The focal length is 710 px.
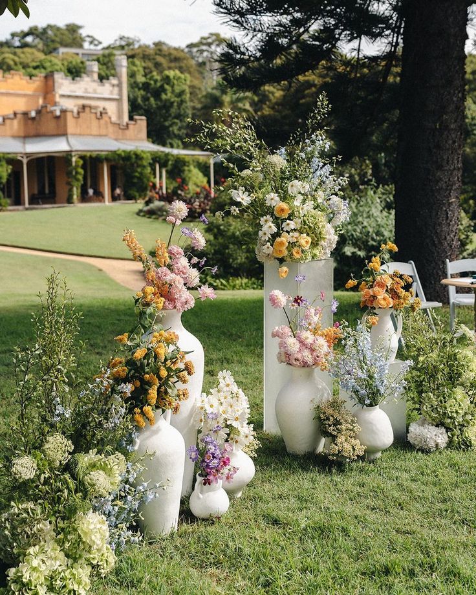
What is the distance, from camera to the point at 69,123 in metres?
29.2

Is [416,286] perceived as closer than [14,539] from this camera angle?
No

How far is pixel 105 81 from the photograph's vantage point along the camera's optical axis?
36.5m

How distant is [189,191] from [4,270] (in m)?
11.9

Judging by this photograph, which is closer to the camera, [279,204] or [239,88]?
[279,204]

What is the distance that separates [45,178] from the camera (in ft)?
95.3

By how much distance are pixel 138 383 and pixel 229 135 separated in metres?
2.12

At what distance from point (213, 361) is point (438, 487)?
122 inches

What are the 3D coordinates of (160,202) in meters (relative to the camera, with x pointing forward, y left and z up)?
(23.45, 2.54, 3.12)

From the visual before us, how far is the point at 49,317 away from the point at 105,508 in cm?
83

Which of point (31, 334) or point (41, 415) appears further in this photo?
point (31, 334)

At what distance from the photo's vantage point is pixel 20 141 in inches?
1137

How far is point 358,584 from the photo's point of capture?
292 centimetres

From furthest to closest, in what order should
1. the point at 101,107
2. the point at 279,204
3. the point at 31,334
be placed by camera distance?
the point at 101,107
the point at 31,334
the point at 279,204

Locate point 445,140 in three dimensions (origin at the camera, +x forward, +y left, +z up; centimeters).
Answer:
(857, -250, 189)

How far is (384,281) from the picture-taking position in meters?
4.54

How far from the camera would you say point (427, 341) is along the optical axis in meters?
4.66

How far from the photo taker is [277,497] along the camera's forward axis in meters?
3.74

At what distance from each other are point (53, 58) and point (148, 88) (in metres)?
7.54

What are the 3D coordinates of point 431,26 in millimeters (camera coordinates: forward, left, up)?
(8273, -2250, 3144)

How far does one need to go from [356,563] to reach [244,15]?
23.3 ft

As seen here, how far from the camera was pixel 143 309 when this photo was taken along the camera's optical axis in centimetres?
336

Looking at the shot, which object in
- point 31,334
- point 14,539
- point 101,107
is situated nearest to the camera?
point 14,539
